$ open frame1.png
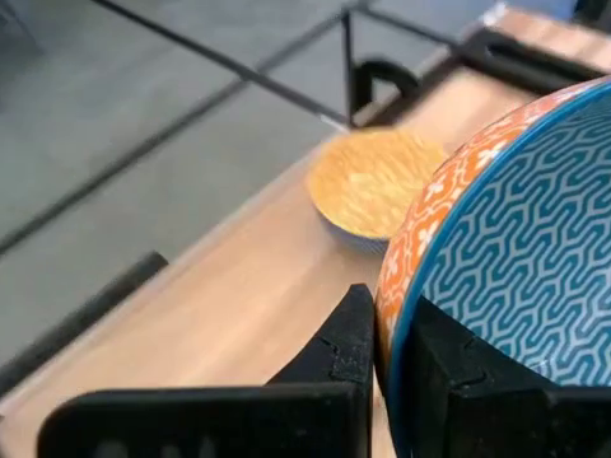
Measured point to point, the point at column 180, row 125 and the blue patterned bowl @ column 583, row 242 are 1.93 m apart.
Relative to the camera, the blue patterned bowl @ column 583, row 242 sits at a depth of 0.12 m.
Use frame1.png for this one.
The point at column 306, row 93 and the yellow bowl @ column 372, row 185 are 1.65 m apart.
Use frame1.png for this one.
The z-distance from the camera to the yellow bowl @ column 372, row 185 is 0.36 m.
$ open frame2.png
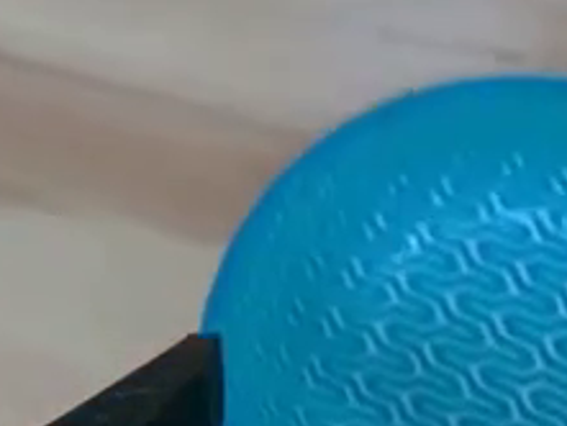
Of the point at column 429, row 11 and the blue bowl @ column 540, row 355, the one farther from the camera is the point at column 429, row 11.
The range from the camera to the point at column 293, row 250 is 0.16 m.
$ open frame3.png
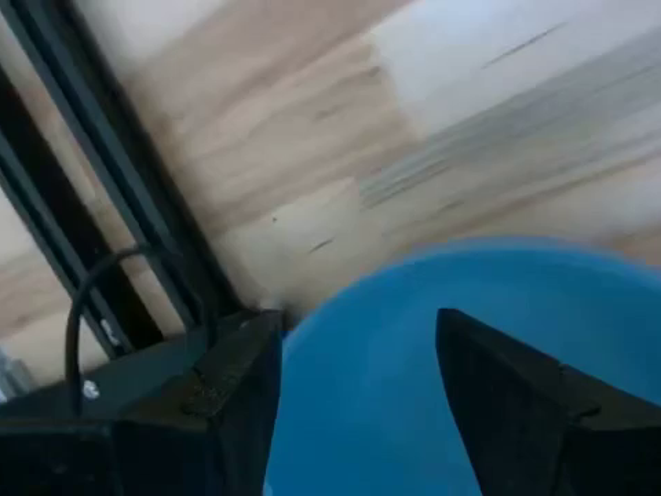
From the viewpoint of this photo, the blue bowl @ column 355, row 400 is 0.19 m away.
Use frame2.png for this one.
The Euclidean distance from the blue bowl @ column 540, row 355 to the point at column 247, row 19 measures 0.12 m.
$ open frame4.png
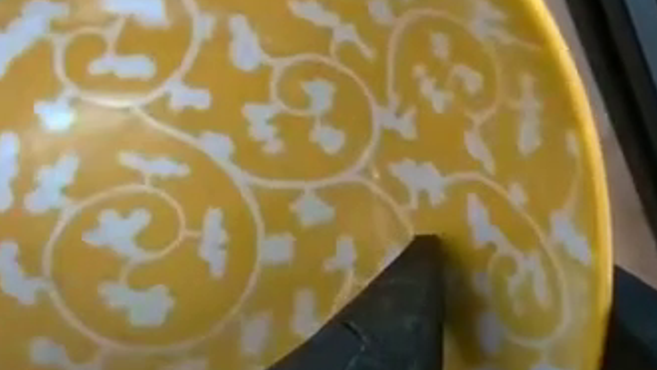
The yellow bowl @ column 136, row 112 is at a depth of 0.11 m.
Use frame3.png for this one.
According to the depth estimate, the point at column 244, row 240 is 0.20 m from the camera.
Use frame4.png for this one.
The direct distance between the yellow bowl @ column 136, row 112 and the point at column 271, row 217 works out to 0.03 m.
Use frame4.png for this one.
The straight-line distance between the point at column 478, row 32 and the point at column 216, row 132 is 0.05 m.
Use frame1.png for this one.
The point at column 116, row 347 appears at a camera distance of 0.34 m.
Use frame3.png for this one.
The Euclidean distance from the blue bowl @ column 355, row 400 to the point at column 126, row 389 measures 0.11 m.
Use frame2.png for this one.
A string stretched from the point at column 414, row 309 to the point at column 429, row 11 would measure 0.09 m.
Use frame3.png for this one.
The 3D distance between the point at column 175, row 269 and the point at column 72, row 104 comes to 0.08 m.
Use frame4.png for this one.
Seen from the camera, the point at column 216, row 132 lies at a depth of 0.11 m.
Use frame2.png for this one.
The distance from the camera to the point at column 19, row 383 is 0.25 m.
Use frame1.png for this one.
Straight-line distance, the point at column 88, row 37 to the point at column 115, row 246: 1.63 m.
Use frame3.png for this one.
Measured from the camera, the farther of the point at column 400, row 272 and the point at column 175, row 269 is the point at column 175, row 269.
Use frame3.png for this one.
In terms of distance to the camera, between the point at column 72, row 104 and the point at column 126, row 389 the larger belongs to the point at column 126, row 389.
